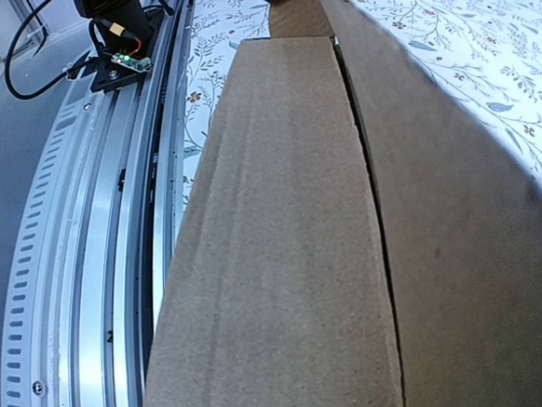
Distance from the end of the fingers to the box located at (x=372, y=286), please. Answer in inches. 1.9 in
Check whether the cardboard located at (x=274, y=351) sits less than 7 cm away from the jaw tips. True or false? true
